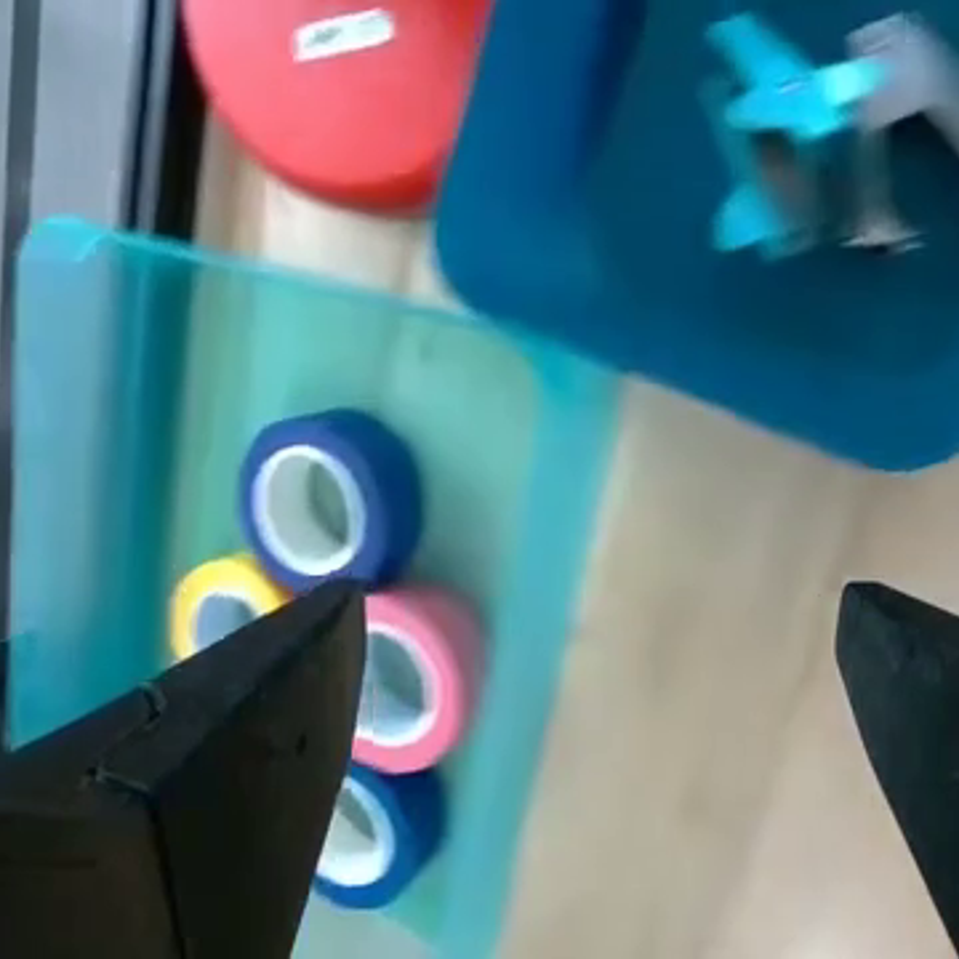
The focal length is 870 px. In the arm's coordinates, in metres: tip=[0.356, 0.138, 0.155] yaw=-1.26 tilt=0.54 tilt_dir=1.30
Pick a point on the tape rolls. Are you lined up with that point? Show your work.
Tape rolls: pixel (448, 669)
Spot straight below the gripper: (802, 523)
Error right in the picture: about -0.102 m
Error up in the picture: about -0.047 m
Picture right, in the arm's axes = (cos(yaw), sin(yaw)) = (cos(-1.26), sin(-1.26)) = (0.306, -0.952)
Picture up, in the arm's axes = (-sin(yaw), cos(yaw)) = (0.952, 0.306)
Move = error right * picture right + error up * picture up = -0.102 * (0.306, -0.952) + (-0.047) * (0.952, 0.306) = (-0.076, 0.083) m
Goal = tip + move = (0.356, 0.138) + (-0.076, 0.083) = (0.280, 0.221) m
Length of the move = sqrt((-0.076)^2 + 0.083^2) = 0.113 m
Lined up (within 0.02 m)? 0.113 >= 0.02, so no
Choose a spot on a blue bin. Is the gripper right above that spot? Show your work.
Blue bin: pixel (600, 294)
Spot straight below the gripper: (802, 523)
Error right in the picture: about -0.055 m
Error up in the picture: about 0.066 m
Picture right, in the arm's axes = (cos(yaw), sin(yaw)) = (cos(-1.26), sin(-1.26)) = (0.306, -0.952)
Picture up, in the arm's axes = (-sin(yaw), cos(yaw)) = (0.952, 0.306)
Move = error right * picture right + error up * picture up = -0.055 * (0.306, -0.952) + 0.066 * (0.952, 0.306) = (0.046, 0.073) m
Goal = tip + move = (0.356, 0.138) + (0.046, 0.073) = (0.402, 0.211) m
Length of the move = sqrt(0.046^2 + 0.073^2) = 0.086 m
Lined up (within 0.02 m)? 0.086 >= 0.02, so no
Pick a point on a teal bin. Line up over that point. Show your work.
Teal bin: pixel (97, 400)
Spot straight below the gripper: (802, 523)
Error right in the picture: about -0.230 m
Error up in the picture: about 0.039 m
Picture right, in the arm's axes = (cos(yaw), sin(yaw)) = (cos(-1.26), sin(-1.26)) = (0.306, -0.952)
Picture up, in the arm's axes = (-sin(yaw), cos(yaw)) = (0.952, 0.306)
Move = error right * picture right + error up * picture up = -0.230 * (0.306, -0.952) + 0.039 * (0.952, 0.306) = (-0.033, 0.231) m
Goal = tip + move = (0.356, 0.138) + (-0.033, 0.231) = (0.323, 0.369) m
Length of the move = sqrt((-0.033)^2 + 0.231^2) = 0.233 m
Lined up before the move (within 0.02 m)? 0.233 >= 0.02, so no
